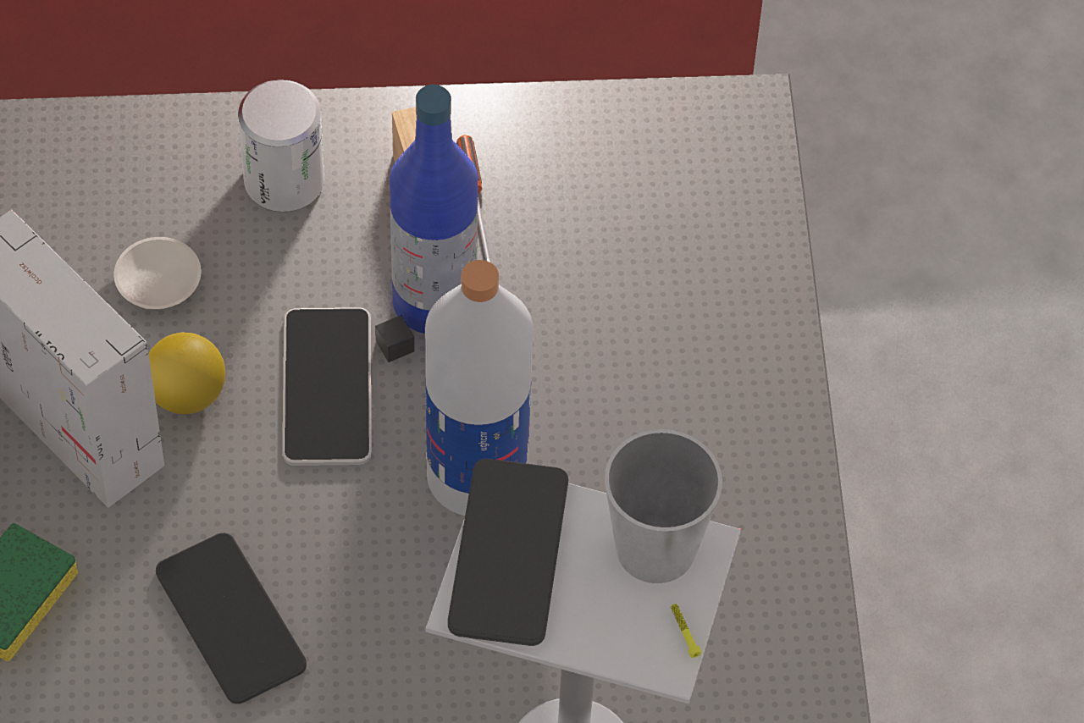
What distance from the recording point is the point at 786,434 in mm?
2888

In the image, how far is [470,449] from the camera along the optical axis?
2739 mm

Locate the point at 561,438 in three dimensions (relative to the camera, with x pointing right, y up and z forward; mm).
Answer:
(18, -68, 2880)

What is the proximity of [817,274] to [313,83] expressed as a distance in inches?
30.23

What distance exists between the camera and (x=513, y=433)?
2739mm

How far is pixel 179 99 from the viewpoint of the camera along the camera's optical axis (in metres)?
3.068

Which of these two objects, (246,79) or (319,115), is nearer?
(319,115)

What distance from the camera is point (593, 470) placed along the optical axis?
286.4cm

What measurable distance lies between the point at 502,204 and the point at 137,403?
44.3cm

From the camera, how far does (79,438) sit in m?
2.769

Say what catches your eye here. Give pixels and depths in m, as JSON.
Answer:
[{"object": "bottle", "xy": [431, 212], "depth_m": 2.775}, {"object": "can", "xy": [281, 146], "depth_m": 2.911}]

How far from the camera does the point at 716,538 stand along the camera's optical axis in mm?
2471

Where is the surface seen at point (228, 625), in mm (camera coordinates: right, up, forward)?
(-265, -223, 2764)

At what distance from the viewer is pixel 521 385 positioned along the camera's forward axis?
105.76 inches

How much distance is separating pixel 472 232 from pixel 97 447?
373mm

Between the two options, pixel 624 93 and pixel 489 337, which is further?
pixel 624 93

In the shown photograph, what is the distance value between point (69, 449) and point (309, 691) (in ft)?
0.984
